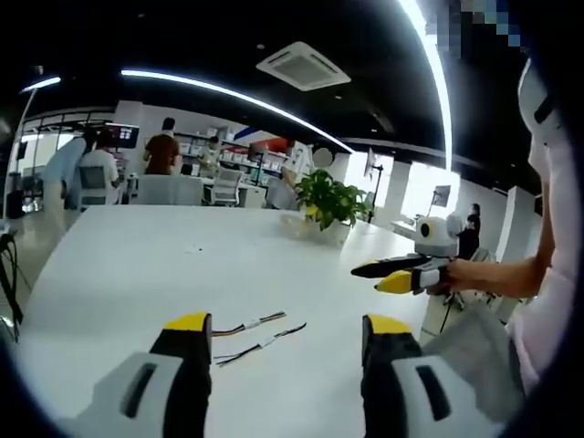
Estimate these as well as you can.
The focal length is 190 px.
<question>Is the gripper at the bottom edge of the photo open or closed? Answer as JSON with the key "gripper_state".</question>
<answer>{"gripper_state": "open"}</answer>
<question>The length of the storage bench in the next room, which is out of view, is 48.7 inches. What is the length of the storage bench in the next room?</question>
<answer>The storage bench in the next room is 48.7 inches long.</answer>
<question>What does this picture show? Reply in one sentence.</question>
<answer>It shows a gripper with yellow-tipped fingers over a white table with short cable pieces and a green plant on it, in an office with several people.</answer>
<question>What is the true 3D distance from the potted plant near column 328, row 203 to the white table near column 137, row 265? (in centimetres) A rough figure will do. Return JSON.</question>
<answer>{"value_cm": 75}</answer>
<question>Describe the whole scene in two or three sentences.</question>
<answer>A large white table fills the middle of the view, with short pieces of cable and a leafy green plant on it. At the right, someone holds another gripper with yellow and black fingers over the table. Behind the table is an office with chairs, shelves and several people, under a dark ceiling with bright strip lights.</answer>
